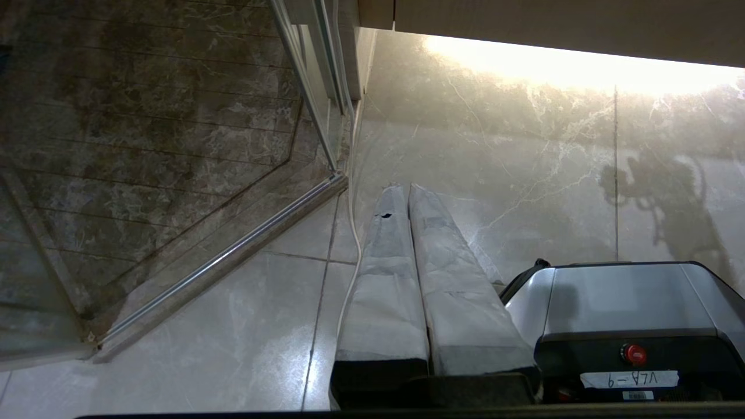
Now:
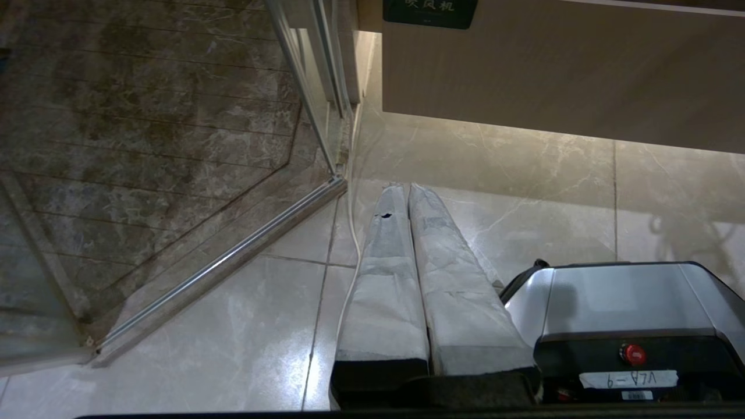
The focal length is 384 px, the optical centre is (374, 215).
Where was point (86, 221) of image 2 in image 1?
[87, 217]
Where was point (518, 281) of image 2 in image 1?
[519, 281]
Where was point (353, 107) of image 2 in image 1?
[353, 104]
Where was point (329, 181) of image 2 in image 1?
[330, 178]
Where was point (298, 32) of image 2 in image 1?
[299, 28]
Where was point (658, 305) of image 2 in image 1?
[659, 302]
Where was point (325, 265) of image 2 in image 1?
[325, 262]
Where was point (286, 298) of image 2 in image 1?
[286, 294]
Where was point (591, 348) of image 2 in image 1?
[591, 344]
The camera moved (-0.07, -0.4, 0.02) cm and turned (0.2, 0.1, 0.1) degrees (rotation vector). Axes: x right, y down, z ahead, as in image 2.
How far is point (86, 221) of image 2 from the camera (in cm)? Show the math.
Match in image 1: (87, 217)
Lens distortion: small
Without the rotation = (87, 217) rotated by (-0.2, -0.1, -0.1) degrees = (86, 219)
Disparity in y = 219 − 221 = -2 px, too small to triangulate
Depth ≈ 81.0 cm
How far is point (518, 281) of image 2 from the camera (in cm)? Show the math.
Match in image 1: (519, 281)
Lens distortion: small
Without the rotation = (519, 281) rotated by (-0.2, -0.1, -0.1) degrees = (518, 282)
Disparity in y = 282 − 281 = 1 px, too small to triangulate
Depth ≈ 53.8 cm
